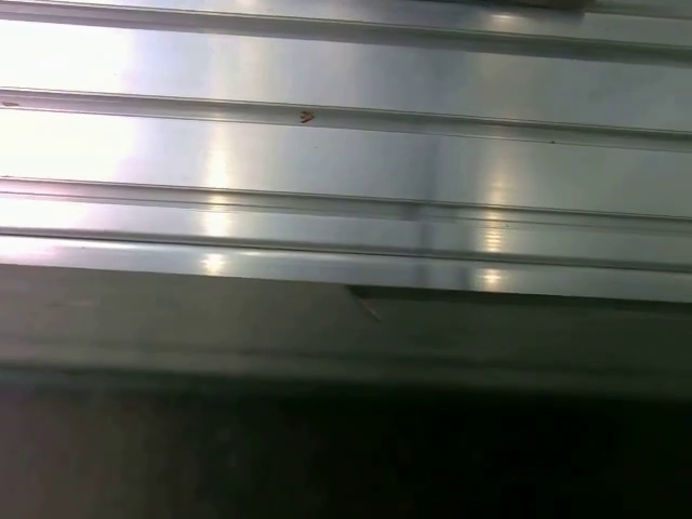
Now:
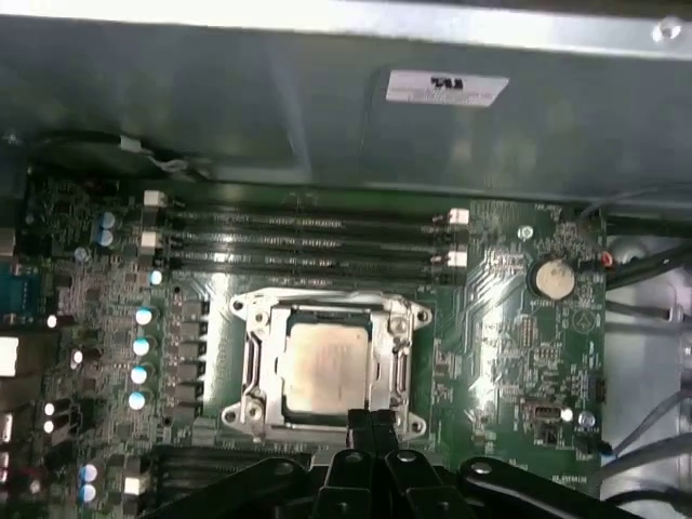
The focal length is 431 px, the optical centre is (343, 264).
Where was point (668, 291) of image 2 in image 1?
out of view
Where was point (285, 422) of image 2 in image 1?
out of view
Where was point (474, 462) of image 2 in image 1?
on the gripper
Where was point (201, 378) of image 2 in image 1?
out of view
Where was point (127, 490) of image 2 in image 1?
out of view
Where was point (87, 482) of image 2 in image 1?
out of view
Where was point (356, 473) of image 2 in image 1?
on the gripper
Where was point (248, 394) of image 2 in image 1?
out of view
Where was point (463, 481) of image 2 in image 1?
on the gripper
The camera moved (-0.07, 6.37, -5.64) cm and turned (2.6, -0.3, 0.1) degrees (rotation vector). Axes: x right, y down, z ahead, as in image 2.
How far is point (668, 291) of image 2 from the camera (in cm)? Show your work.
In image 1: out of view, so can't triangulate
Estimated depth ≈ 24.0 cm
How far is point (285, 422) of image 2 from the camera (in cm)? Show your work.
In image 1: out of view, so can't triangulate
Estimated depth ≈ 21.2 cm
